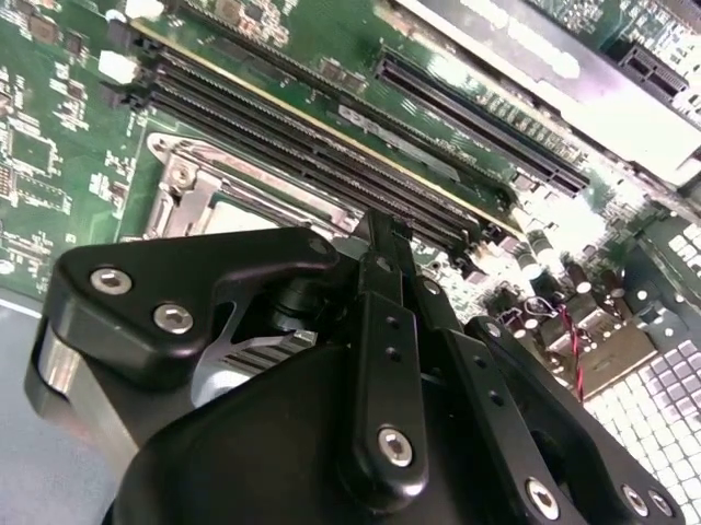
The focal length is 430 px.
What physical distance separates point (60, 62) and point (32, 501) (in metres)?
0.311

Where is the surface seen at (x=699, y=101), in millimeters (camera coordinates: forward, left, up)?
(145, -118, 54)

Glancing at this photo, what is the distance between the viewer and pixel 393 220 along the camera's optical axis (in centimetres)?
15.3

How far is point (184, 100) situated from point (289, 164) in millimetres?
43

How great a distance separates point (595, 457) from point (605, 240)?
0.129m

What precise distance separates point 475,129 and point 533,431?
0.098 m

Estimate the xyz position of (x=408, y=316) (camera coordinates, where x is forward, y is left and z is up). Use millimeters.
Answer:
(98, -13, -13)

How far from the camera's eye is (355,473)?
0.060 metres

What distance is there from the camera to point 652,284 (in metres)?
0.183

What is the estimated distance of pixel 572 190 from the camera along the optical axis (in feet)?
0.526

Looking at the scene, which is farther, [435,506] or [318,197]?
[318,197]

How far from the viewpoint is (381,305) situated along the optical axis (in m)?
0.097

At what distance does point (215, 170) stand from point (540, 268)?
0.142m

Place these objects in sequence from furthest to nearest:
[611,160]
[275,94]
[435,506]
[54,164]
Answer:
[54,164]
[275,94]
[611,160]
[435,506]

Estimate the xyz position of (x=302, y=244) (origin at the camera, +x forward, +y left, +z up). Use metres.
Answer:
(0.109, 0.012, 0.004)

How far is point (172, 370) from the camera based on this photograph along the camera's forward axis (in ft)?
0.224

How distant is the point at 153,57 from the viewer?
0.140 meters

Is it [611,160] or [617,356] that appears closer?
[611,160]

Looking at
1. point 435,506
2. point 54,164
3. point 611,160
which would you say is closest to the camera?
point 435,506

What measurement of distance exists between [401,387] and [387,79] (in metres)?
0.103

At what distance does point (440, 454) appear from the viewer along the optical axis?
0.245 feet

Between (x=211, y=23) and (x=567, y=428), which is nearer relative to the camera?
(x=567, y=428)

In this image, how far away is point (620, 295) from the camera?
0.619 feet
